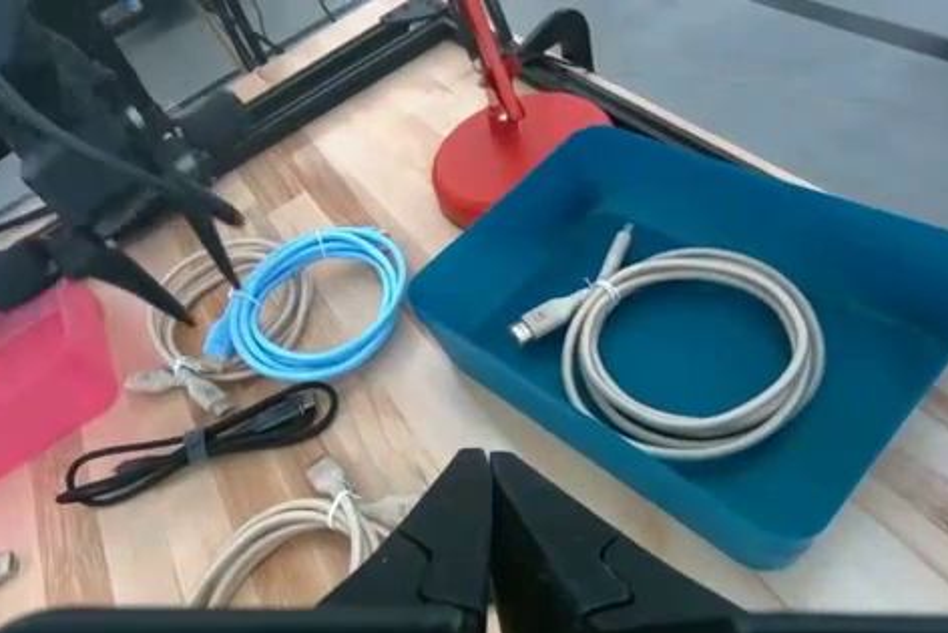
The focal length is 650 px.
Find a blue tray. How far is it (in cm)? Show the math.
Pixel: (900, 280)
Endpoints: (532, 172), (899, 426)
Size in pixels = √((899 − 532)² + (426 − 172)²) = 446 px
Physical size ≈ 25.8 cm
Depth = focal length × physical size / size in pixels = 650 × 25.8 / 446 = 37.6 cm
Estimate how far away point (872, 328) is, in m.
0.366
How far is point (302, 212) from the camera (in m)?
0.604
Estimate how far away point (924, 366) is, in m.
0.343
